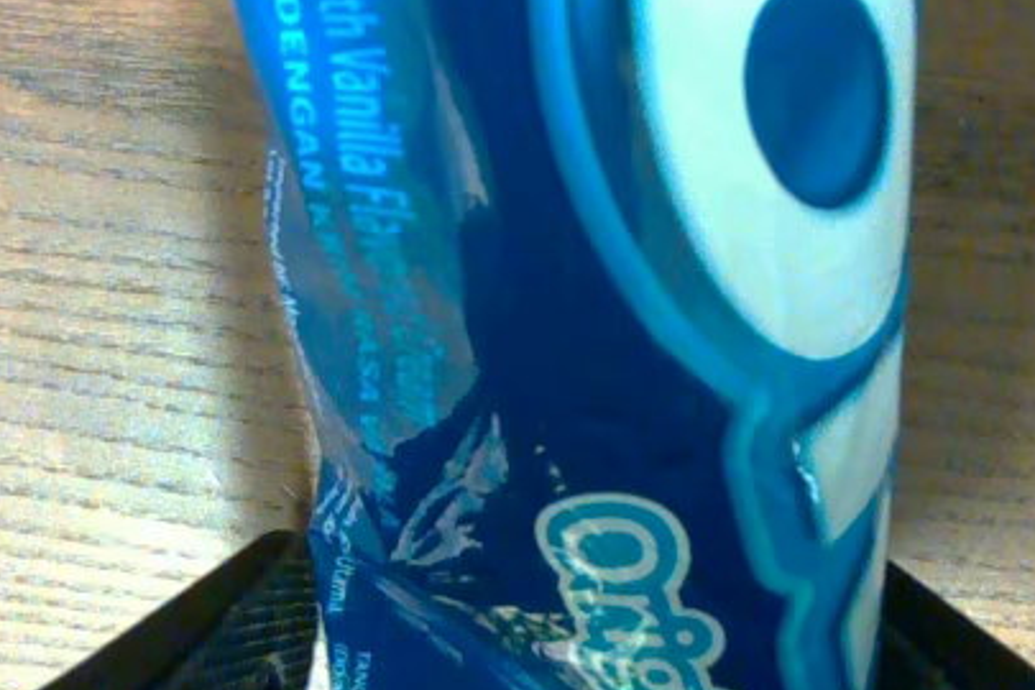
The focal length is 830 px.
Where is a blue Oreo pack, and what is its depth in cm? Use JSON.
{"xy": [581, 14], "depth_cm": 3.8}
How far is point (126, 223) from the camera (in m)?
0.084
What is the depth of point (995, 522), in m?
0.094
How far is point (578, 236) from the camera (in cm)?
4.2
